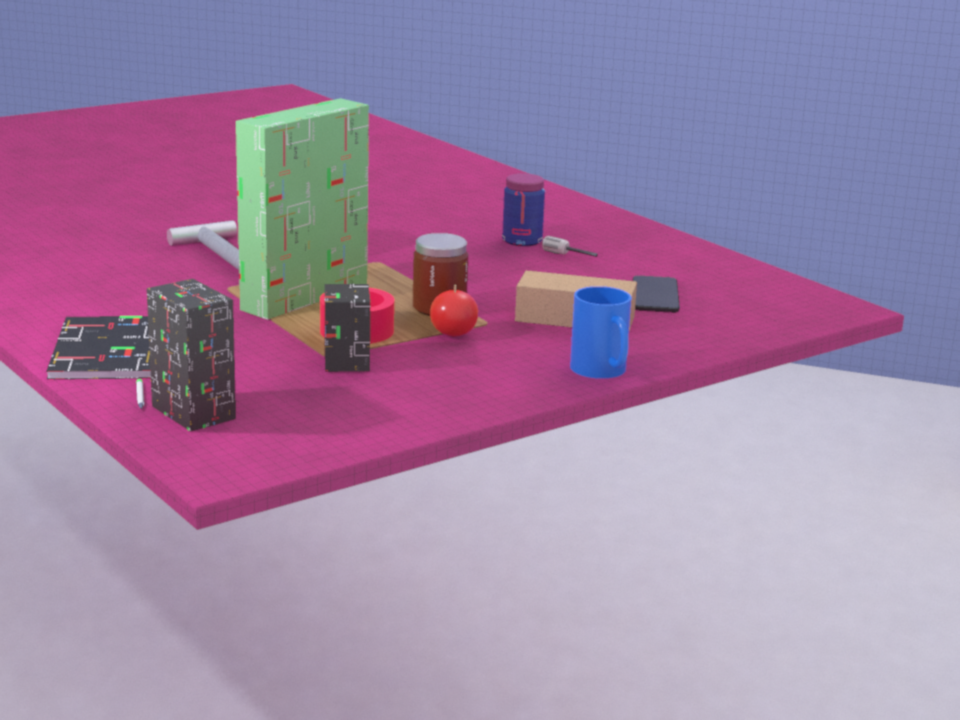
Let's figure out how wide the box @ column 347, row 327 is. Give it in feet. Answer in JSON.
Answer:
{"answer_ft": 0.2}
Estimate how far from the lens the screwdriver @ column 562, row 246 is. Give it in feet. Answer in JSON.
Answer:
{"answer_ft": 8.5}
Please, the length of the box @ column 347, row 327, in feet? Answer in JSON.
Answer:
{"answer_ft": 0.4}
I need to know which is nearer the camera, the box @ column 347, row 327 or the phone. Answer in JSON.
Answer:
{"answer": "box"}
